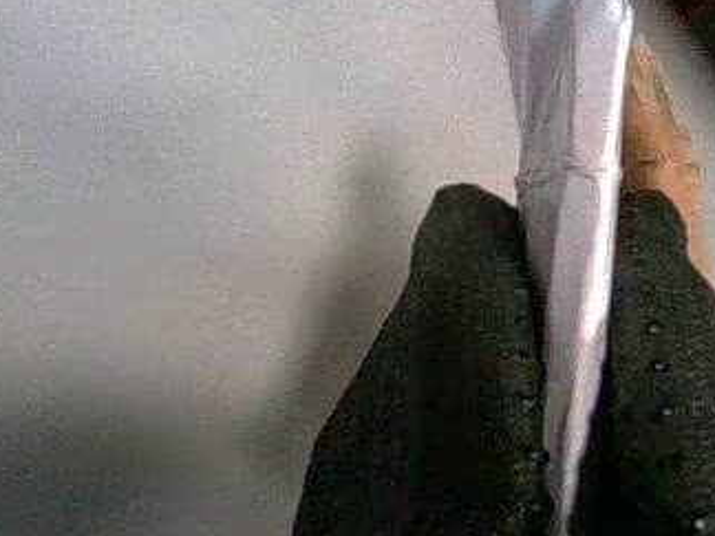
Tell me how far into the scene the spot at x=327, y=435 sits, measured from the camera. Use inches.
2.7 in
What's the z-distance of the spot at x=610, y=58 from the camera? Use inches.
3.0 in
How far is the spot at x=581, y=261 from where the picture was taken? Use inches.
2.7 in
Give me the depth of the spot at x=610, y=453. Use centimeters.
6.3 cm
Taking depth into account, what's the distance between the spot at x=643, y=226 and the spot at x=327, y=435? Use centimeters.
3.3 cm
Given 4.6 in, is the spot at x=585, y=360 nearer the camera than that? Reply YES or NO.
YES
